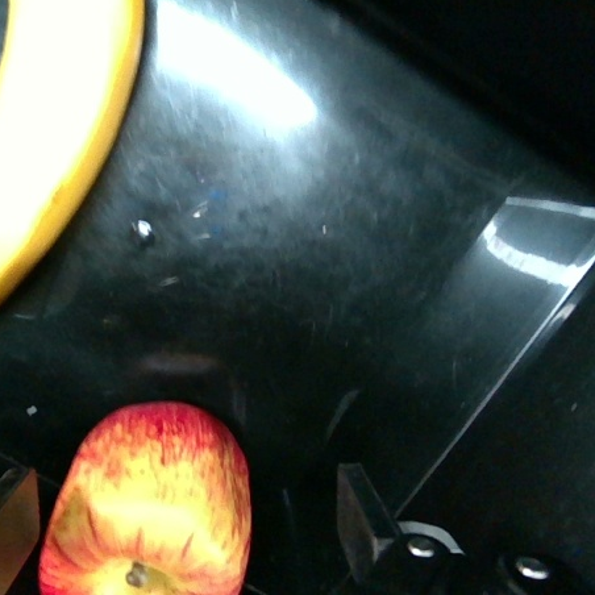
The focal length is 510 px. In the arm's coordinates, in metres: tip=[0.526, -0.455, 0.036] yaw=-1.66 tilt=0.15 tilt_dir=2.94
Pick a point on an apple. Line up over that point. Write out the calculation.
Apple: at (153, 508)
Going straight down, the gripper lands at: (190, 477)
Error right in the image ≈ -0.009 m
Error up in the image ≈ 0.001 m
Image right, in the arm's axes = (cos(yaw), sin(yaw)) = (cos(-1.66), sin(-1.66)) = (-0.089, -0.996)
Image up, in the arm's axes = (-sin(yaw), cos(yaw)) = (0.996, -0.089)
Move = error right × image right + error up × image up = -0.009 × (-0.089, -0.996) + 0.001 × (0.996, -0.089) = (0.002, 0.009) m
Target = tip + move = (0.526, -0.455) + (0.002, 0.009) = (0.528, -0.446) m
Length of the move = √(0.002² + 0.009²) = 0.009 m
Lined up already (within 0.02 m)? 0.009 < 0.02, so yes
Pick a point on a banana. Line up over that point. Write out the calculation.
Banana: at (0, 207)
Going straight down, the gripper lands at: (190, 477)
Error right in the image ≈ -0.055 m
Error up in the image ≈ 0.087 m
Image right, in the arm's axes = (cos(yaw), sin(yaw)) = (cos(-1.66), sin(-1.66)) = (-0.089, -0.996)
Image up, in the arm's axes = (-sin(yaw), cos(yaw)) = (0.996, -0.089)
Move = error right × image right + error up × image up = -0.055 × (-0.089, -0.996) + 0.087 × (0.996, -0.089) = (0.092, 0.047) m
Target = tip + move = (0.526, -0.455) + (0.092, 0.047) = (0.618, -0.408) m
Length of the move = √(0.092² + 0.047²) = 0.103 m
Lined up already (within 0.02 m)? 0.103 ≥ 0.02, so no
